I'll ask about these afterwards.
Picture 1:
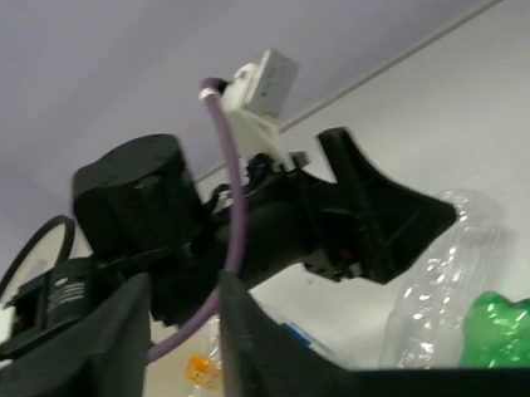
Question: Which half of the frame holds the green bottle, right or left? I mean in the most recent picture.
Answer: Right

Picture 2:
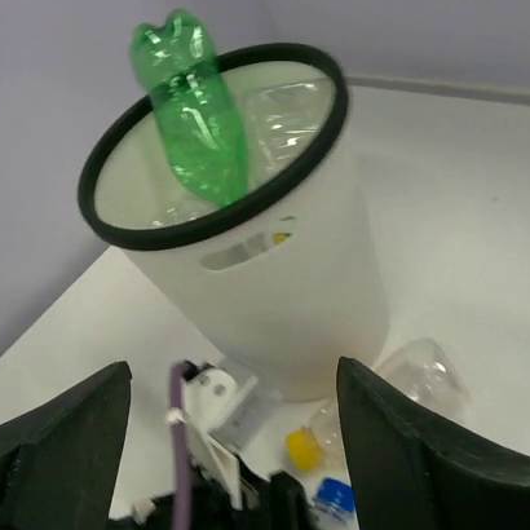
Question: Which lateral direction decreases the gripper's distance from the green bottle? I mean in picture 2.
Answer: Left

